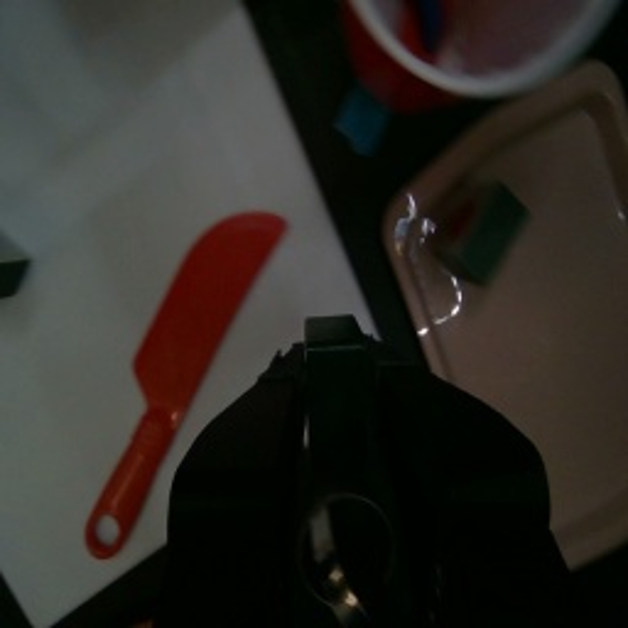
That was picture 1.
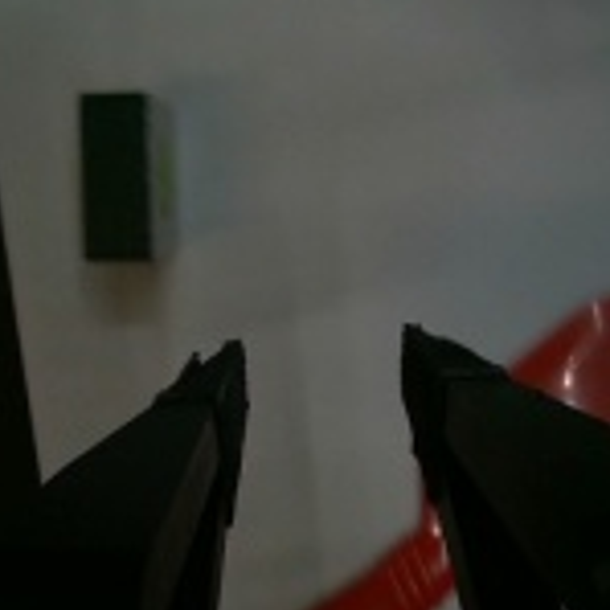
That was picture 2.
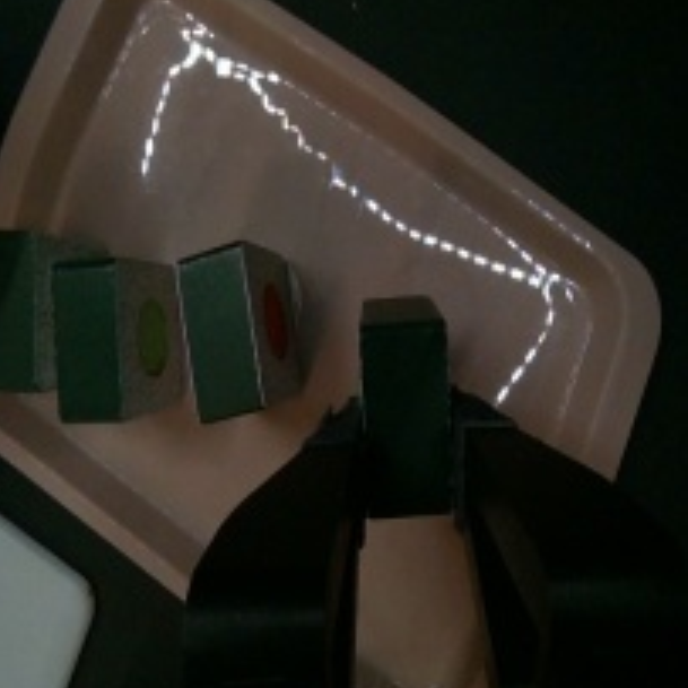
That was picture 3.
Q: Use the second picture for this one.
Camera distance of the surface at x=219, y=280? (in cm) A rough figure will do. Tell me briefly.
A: Approximately 22 centimeters.
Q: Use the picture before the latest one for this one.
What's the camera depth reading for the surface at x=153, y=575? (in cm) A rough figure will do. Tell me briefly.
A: Roughly 8 centimeters from the viewpoint.
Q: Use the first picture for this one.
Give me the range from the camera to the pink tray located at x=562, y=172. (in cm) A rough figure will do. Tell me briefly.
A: Estimated at 23 centimeters.
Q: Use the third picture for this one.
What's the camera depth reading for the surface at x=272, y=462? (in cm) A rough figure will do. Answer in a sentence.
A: It's about 19 centimeters away.
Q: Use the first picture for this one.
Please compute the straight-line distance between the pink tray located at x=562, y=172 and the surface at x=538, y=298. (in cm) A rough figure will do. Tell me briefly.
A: roughly 6 centimeters
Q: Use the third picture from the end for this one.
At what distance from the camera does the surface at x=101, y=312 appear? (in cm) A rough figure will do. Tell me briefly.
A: Estimated at 23 centimeters.
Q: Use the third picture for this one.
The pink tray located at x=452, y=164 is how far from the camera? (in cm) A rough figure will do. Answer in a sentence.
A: I'd say 18 centimeters.
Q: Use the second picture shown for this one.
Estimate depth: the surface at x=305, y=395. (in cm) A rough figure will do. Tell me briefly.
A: 22 centimeters or so.
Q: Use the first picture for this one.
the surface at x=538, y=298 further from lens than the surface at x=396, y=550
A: yes
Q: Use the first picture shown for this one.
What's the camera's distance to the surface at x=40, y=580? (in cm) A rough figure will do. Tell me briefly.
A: Estimated at 25 centimeters.
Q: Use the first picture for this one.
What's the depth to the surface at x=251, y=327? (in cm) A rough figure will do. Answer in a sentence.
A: Its depth is about 23 centimeters.
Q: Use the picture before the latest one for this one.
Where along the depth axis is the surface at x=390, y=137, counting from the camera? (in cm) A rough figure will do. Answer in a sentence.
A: The depth is 21 centimeters.
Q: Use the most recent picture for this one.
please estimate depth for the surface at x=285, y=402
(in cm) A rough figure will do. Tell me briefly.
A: Maybe 19 centimeters.
